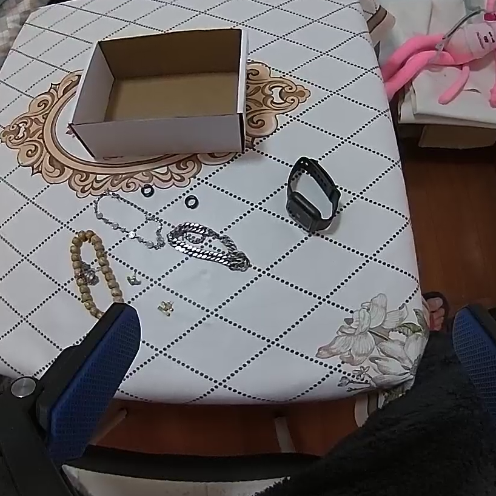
1. The black smartwatch vs the cardboard box, which is nearer the lens?
a: the cardboard box
b: the black smartwatch
b
2. Is the breadth of the black smartwatch smaller than 6 inches?
a: Yes
b: No
a
3. Roughly how far is the cardboard box at [153, 94] from the black smartwatch at [301, 210] in the actual scene?
a: 16.8 inches
b: 30.8 inches
c: 9.1 inches
c
